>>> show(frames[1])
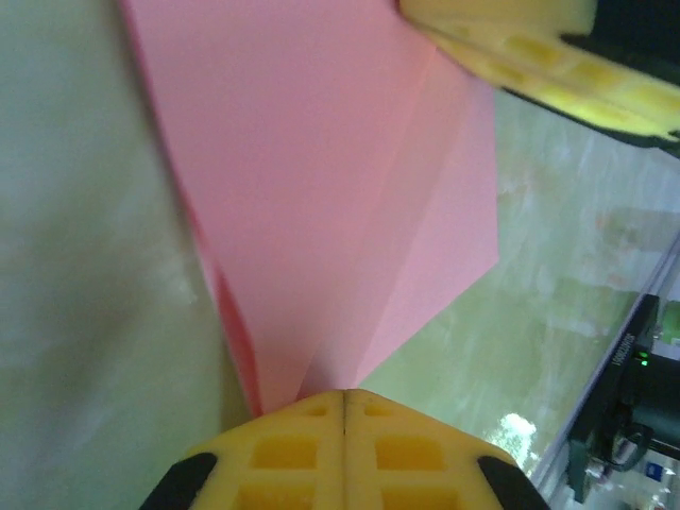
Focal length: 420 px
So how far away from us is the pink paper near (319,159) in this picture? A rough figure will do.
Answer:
0.08 m
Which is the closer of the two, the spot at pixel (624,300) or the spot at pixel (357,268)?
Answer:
The spot at pixel (357,268)
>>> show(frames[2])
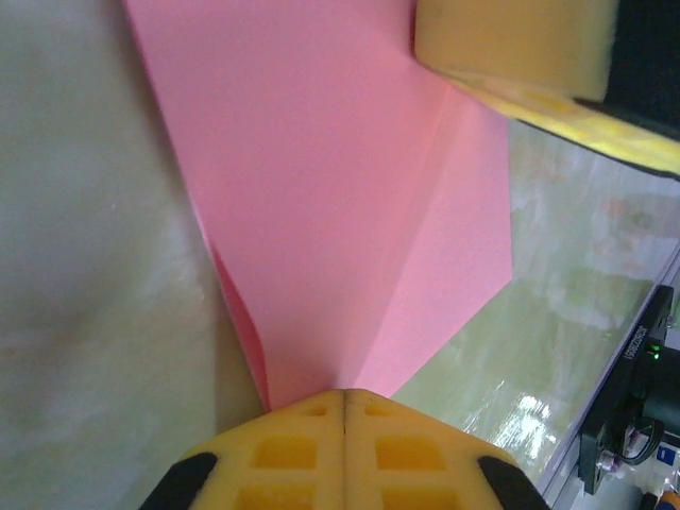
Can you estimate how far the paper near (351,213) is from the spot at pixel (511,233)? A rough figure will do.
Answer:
0.08 m
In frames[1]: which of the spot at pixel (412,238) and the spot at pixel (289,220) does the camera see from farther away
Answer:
The spot at pixel (412,238)
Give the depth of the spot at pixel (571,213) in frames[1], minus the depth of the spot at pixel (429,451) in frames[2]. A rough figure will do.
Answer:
0.12 m
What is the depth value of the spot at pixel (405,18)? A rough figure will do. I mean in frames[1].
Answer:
0.09 m
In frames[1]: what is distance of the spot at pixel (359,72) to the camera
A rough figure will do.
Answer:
0.08 m
